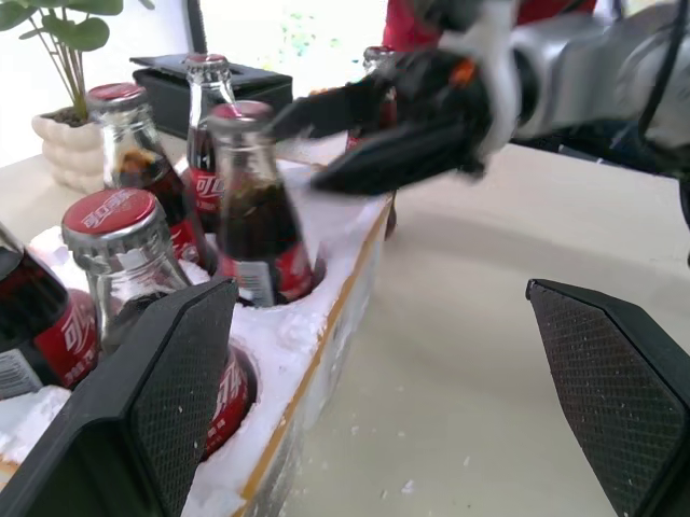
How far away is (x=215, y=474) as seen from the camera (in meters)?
0.152

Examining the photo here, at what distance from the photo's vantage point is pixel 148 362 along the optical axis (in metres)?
0.063

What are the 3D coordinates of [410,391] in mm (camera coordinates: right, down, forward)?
(44, 89, 286)

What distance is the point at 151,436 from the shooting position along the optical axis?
0.061 meters

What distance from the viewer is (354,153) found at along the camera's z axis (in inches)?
7.42

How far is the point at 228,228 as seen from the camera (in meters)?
0.217

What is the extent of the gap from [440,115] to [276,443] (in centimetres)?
16.1

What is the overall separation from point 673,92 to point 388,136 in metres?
0.159

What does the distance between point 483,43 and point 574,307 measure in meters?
0.167

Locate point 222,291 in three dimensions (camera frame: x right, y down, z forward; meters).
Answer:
(-0.027, 0.007, 0.094)

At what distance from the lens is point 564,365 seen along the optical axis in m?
0.087

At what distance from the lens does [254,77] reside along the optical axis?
57.6cm

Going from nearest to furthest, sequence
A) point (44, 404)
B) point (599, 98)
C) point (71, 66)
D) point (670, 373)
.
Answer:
point (670, 373), point (44, 404), point (599, 98), point (71, 66)

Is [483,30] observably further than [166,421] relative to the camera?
Yes

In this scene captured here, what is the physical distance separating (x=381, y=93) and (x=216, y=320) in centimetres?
21.3

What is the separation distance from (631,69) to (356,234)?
17.4cm

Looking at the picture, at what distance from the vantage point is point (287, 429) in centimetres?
18.2

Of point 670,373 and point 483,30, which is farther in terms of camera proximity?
point 483,30

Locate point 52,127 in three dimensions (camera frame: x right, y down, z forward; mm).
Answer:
(-317, -143, 459)

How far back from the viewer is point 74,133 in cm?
45.2

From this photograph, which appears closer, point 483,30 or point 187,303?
point 187,303

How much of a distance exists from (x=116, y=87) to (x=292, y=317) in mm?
148

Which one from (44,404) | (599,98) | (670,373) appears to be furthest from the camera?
(599,98)
